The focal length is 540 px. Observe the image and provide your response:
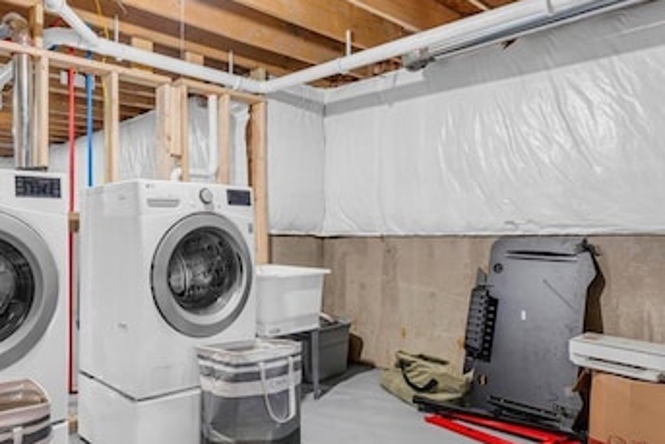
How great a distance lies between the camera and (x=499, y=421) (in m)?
3.10

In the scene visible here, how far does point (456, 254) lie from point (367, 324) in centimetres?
96

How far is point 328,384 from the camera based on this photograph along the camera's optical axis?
12.5 feet

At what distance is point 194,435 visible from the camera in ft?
8.14

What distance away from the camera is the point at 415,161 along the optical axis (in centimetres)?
391

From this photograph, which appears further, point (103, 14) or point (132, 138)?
point (132, 138)

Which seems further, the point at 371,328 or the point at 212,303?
the point at 371,328

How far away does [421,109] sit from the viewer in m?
3.89

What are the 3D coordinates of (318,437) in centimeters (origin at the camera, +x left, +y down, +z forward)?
(9, 114, 286)

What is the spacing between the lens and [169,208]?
95.0 inches

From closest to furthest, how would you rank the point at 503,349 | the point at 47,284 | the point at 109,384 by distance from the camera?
the point at 47,284, the point at 109,384, the point at 503,349

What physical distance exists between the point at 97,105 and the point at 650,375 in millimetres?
4951

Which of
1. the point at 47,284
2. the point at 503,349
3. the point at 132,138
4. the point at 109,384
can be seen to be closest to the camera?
the point at 47,284

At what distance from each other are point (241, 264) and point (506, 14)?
183 centimetres

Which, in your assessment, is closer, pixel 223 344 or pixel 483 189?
pixel 223 344

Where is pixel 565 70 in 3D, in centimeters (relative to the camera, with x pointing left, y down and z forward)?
(-130, -86, 328)

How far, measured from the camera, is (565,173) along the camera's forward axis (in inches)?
129

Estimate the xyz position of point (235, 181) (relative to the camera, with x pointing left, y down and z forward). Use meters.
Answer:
(0.80, -0.33, 4.26)

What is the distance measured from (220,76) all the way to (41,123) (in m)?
1.31

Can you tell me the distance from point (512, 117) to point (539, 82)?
0.24 m

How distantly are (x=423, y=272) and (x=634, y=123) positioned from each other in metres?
1.57

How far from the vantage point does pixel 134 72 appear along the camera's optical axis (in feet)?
10.1

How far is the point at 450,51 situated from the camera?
3566 mm
